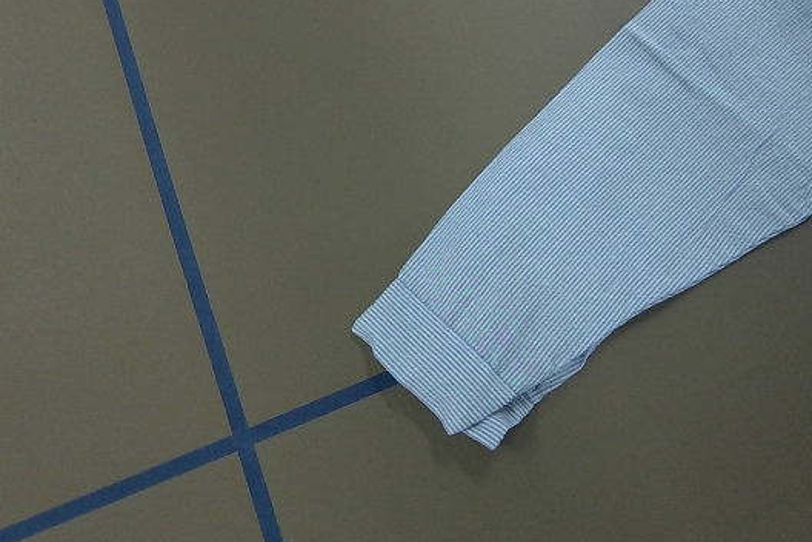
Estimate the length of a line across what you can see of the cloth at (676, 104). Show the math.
Physical size ≈ 17.6 cm
Edges: (620, 31), (776, 234)
Size in pixels = √((776 - 620)² + (234 - 31)²) = 256 px
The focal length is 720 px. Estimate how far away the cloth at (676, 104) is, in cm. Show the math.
Distance from the camera = focal length · physical size / size in pixels = 720 · 17.6 / 256 = 49.5 cm
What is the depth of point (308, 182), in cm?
47.8
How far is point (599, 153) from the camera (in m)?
0.487
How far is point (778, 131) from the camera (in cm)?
49.7
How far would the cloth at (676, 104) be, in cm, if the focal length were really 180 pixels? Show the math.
Distance from the camera = focal length · physical size / size in pixels = 180 · 17.6 / 256 = 12.4 cm
